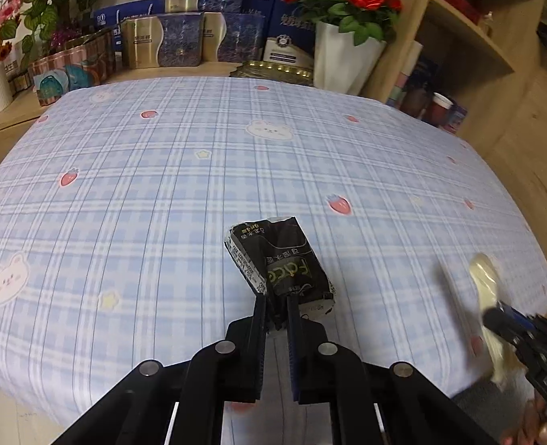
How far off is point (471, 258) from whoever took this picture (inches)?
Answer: Around 10 inches.
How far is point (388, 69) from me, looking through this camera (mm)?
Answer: Around 475 millimetres.
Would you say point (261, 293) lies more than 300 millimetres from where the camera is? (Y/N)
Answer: N.
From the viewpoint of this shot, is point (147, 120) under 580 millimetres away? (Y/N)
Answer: Y.
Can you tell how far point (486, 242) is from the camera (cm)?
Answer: Around 29 centimetres.
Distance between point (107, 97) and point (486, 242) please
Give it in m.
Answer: Around 0.71 metres.
